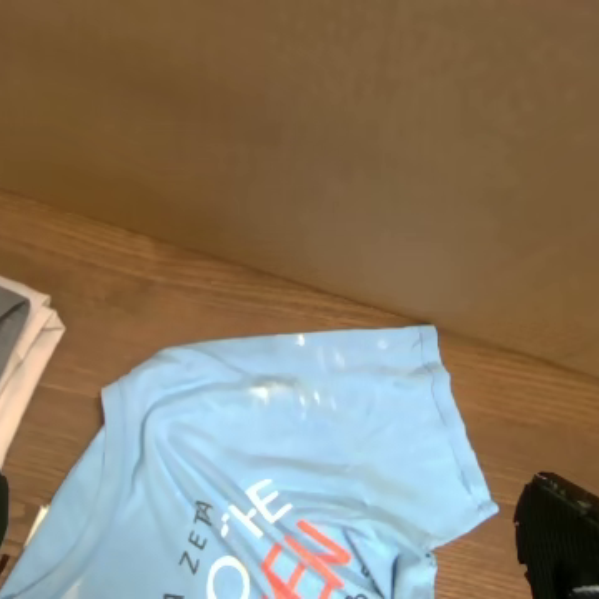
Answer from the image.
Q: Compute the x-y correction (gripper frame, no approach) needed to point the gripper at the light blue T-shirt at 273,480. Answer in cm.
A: Move 0.5cm to the right and 25.4cm down.
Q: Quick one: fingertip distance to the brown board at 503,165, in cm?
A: The brown board at 503,165 is 31.6cm away.
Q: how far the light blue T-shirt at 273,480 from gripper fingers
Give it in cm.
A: Estimated at 36.5cm.
